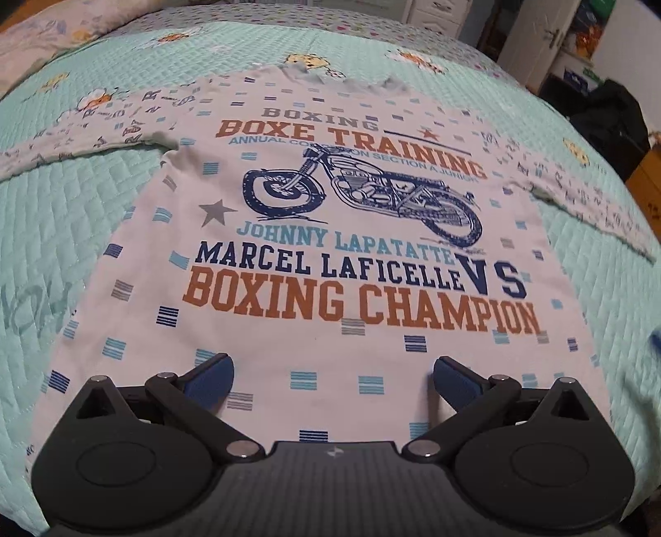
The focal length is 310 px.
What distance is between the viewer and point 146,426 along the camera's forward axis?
0.061m

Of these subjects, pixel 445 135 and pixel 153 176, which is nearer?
pixel 153 176

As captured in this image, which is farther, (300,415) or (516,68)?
(516,68)

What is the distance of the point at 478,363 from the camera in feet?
0.538

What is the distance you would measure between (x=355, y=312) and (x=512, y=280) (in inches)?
5.16

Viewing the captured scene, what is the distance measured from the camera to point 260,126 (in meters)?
0.256

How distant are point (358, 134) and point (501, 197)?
0.155 m

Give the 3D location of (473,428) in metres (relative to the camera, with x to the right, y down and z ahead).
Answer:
(0.034, 0.035, 0.065)

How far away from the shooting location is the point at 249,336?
0.150m

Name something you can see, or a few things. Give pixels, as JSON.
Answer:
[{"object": "bed", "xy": [62, 231]}]

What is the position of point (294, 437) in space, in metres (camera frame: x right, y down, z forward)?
(-0.018, 0.068, 0.126)

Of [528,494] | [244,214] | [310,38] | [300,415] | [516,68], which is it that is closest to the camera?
[528,494]

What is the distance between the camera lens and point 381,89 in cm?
35.1

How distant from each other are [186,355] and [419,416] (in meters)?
0.120

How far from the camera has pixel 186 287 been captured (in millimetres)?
157

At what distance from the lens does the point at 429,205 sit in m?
0.233

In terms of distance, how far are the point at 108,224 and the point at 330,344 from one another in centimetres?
17.7

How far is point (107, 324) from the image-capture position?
0.135 metres
